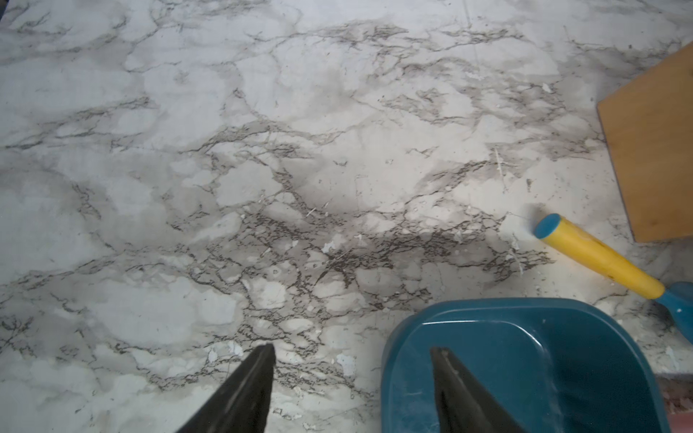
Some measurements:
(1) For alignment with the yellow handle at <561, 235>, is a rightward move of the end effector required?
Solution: Yep.
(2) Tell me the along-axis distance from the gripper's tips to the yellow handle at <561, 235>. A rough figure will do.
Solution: 12 centimeters.
